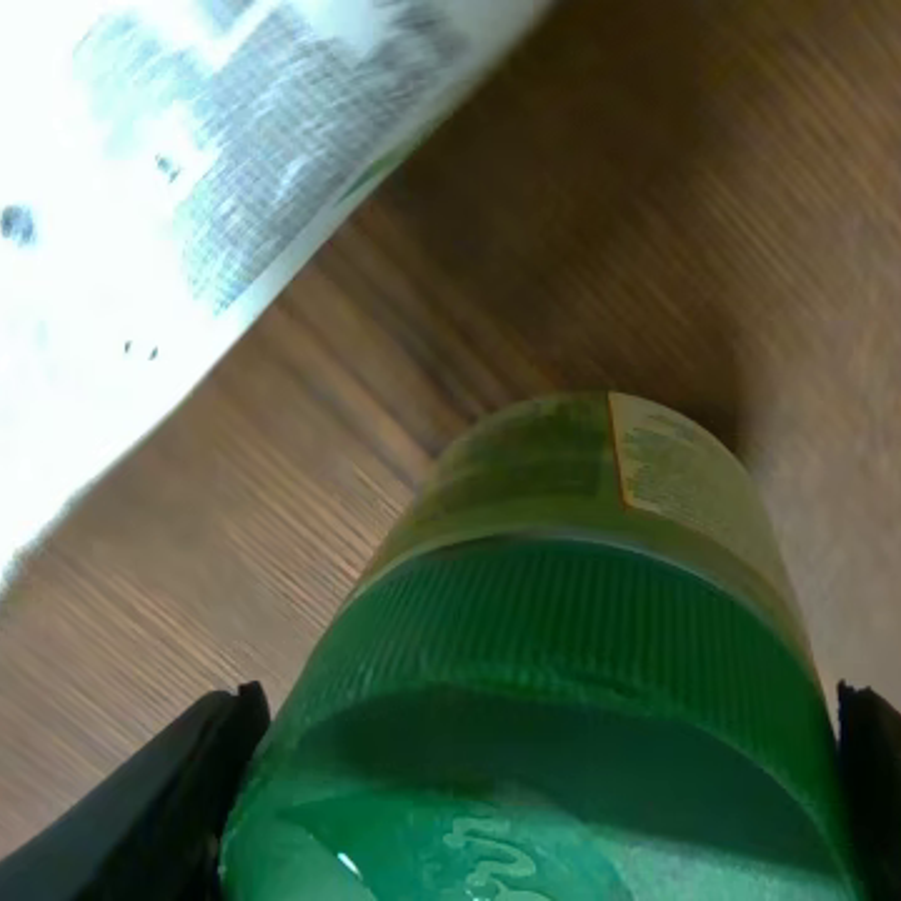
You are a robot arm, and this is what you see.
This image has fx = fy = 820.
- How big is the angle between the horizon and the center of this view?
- Around 71°
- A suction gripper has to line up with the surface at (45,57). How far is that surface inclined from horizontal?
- Around 14°
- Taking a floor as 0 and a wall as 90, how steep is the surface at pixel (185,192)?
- Around 16°
